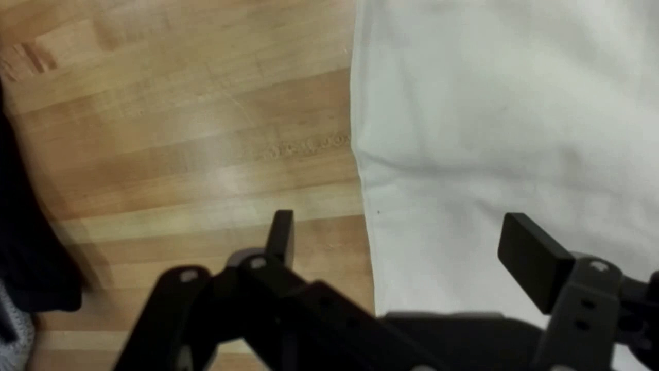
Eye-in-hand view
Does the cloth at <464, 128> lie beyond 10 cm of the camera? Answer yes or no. Yes.
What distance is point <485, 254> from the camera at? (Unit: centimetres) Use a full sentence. In camera coordinates, point <485, 254> has a depth of 26.5 cm.
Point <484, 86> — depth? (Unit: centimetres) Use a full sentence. The camera sees point <484, 86> at a depth of 22.9 cm.
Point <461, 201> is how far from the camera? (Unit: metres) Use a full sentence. Point <461, 201> is at a depth of 0.257 m.
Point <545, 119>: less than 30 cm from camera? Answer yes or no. Yes.
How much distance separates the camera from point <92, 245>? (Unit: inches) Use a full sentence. From the lens, point <92, 245> is about 14.2 in away.
